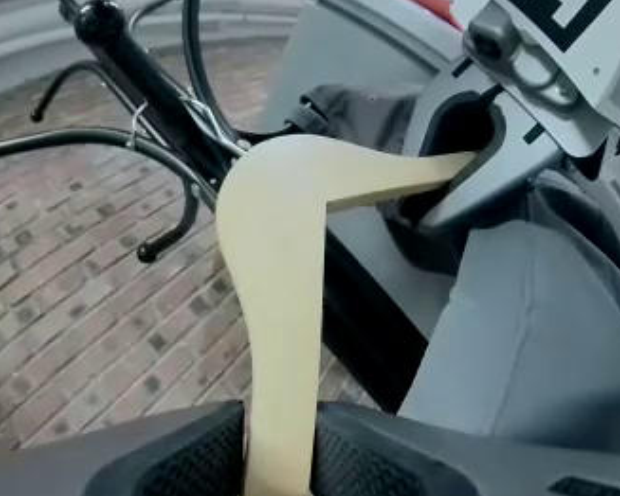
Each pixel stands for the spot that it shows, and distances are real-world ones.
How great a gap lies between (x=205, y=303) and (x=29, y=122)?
2.820 feet

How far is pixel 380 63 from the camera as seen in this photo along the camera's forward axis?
352 mm

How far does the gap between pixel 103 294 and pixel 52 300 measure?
113 mm

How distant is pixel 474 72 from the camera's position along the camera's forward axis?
0.152 m

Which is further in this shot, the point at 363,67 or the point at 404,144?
the point at 363,67

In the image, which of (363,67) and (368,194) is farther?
(363,67)

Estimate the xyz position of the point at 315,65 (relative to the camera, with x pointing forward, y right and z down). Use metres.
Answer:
(0.392, 0.014, -0.273)

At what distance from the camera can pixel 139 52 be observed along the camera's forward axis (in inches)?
7.61

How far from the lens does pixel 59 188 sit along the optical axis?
58.2cm

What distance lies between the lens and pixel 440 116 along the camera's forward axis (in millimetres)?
174

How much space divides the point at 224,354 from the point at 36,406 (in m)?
0.395

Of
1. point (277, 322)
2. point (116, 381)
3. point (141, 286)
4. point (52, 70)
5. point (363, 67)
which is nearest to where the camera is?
point (277, 322)

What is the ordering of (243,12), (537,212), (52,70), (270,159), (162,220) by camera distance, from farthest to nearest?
1. (243,12)
2. (52,70)
3. (162,220)
4. (537,212)
5. (270,159)

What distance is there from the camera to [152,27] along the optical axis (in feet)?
3.340

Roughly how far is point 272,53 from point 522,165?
1.947 metres

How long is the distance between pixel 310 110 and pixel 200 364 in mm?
522

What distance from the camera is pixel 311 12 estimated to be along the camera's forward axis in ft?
1.155

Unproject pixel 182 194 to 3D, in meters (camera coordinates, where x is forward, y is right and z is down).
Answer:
(0.750, -0.354, -0.157)

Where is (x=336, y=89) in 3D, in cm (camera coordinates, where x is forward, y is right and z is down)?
(23.1, 2.5, -13.6)

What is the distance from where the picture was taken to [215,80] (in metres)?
1.171

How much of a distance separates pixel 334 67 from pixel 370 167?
0.336 meters

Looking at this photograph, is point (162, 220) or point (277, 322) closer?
point (277, 322)

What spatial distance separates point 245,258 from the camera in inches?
3.99
